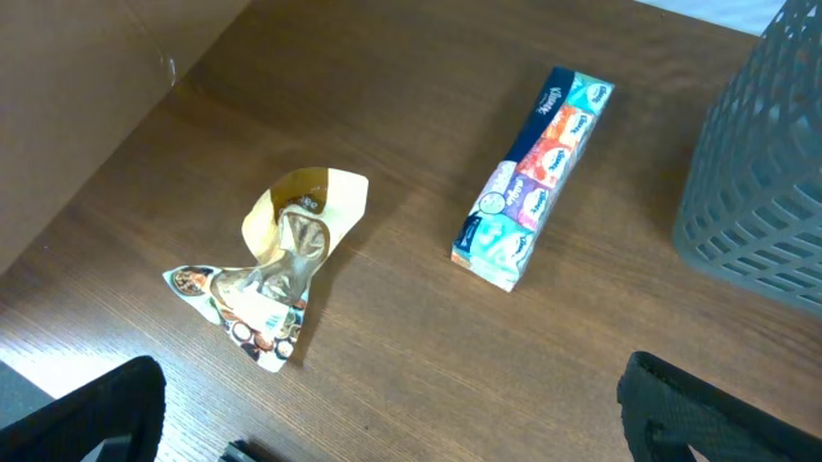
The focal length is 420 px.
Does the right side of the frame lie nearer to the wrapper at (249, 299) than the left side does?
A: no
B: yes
A: no
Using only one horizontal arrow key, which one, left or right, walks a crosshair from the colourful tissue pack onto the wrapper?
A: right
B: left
B: left
